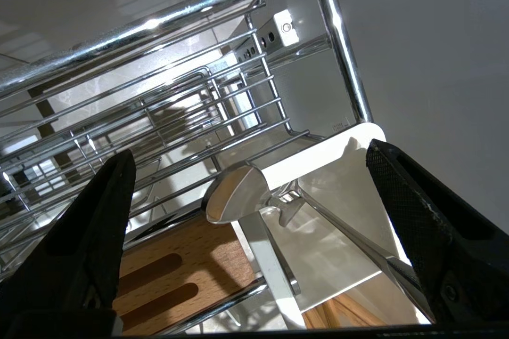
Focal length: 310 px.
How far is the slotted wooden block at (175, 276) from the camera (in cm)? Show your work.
True span ≈ 4.5 cm
Edges: (156, 237), (194, 314)
Apparent span = √((194 - 156)² + (314 - 237)²) = 86 px
Distance from the camera = focal length × true span / apparent span = 310 × 4.5 / 86 = 16.2 cm
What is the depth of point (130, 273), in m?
0.156
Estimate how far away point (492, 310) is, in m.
0.069
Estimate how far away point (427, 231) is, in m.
0.088
